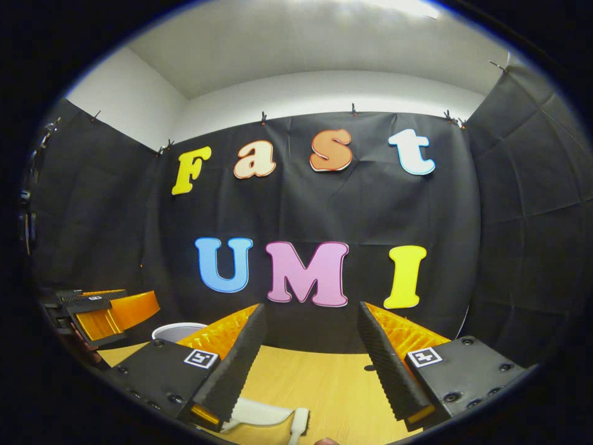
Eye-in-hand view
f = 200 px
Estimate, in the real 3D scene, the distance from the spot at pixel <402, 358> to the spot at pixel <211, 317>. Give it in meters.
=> 0.881 metres
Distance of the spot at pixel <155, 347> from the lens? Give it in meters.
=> 0.056 metres
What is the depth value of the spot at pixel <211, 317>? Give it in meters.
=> 0.731 metres
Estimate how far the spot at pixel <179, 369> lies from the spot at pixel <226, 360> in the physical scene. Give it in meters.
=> 0.023 metres
